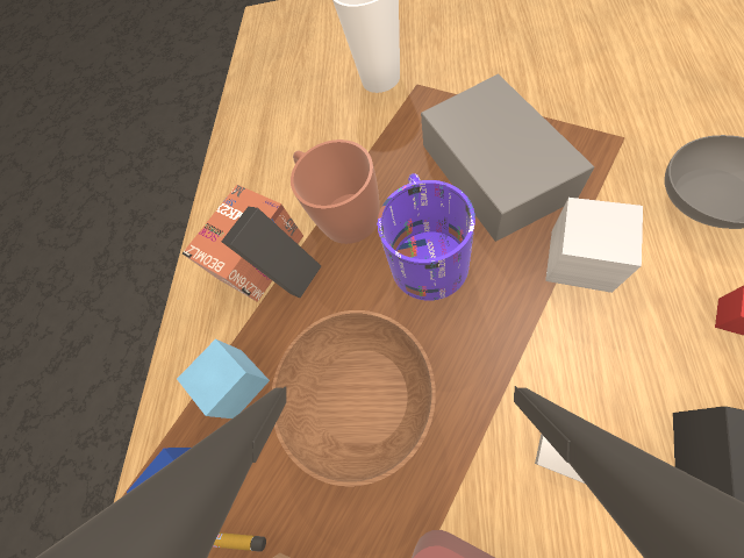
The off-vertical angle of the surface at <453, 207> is 0 deg.
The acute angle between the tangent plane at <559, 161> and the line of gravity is 90 deg.
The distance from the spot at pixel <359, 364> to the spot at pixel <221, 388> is 12.0cm.
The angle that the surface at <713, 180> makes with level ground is 0 deg.
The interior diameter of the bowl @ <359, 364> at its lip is 12.7cm.
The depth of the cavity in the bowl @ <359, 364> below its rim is 4.2cm.
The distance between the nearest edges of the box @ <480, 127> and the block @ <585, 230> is 1.7cm.
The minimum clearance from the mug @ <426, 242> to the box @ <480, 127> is 2.9cm.
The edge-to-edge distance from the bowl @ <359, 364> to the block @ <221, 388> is 2.7cm.
